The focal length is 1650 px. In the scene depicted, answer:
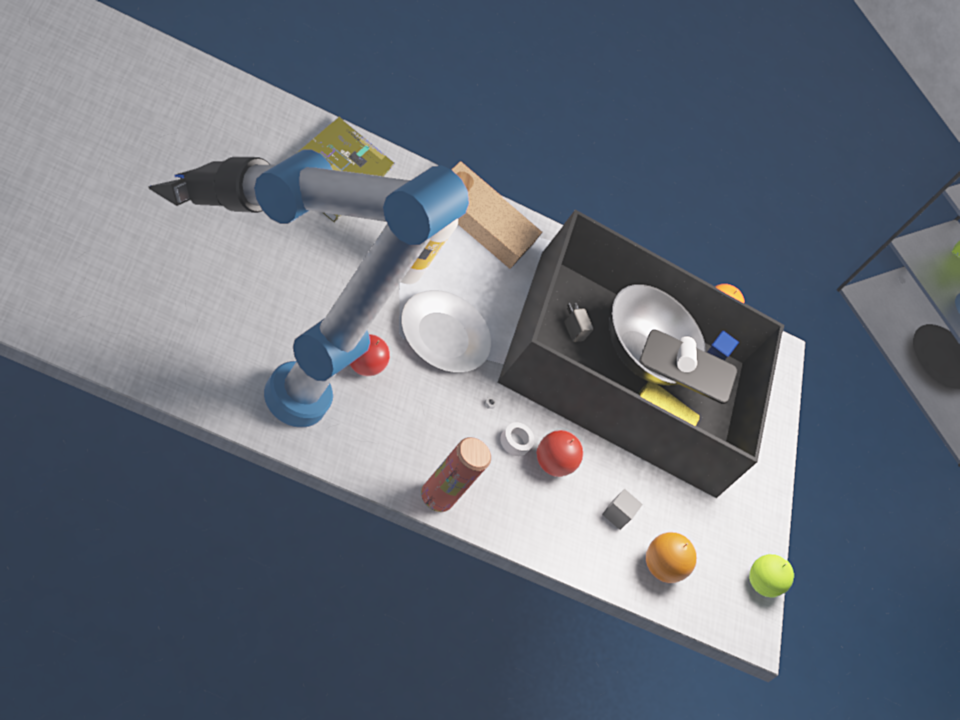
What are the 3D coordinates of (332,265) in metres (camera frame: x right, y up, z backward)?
(-0.226, 0.145, -2.535)

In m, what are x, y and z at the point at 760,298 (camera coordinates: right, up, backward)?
(0.727, 0.159, -4.281)

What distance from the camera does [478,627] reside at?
11.043ft

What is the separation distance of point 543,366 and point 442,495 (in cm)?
28.6

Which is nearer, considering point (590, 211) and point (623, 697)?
point (623, 697)

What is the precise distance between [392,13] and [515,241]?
175.1cm

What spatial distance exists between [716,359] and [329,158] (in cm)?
69.5

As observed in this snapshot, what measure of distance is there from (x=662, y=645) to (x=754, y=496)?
3.185ft

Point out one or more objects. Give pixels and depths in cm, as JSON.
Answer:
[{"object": "box", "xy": [496, 222], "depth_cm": 268.6}, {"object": "can", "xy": [456, 474], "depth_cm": 229.1}]

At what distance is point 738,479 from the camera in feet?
8.43

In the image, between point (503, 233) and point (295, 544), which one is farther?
point (295, 544)

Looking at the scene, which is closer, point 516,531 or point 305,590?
point 516,531

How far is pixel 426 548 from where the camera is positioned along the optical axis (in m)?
3.42

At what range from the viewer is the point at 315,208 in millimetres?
2106

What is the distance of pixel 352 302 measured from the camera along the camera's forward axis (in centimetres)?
214.6

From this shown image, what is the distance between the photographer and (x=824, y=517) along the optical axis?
3.96 metres

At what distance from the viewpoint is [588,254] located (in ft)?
8.90

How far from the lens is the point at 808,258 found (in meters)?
4.45
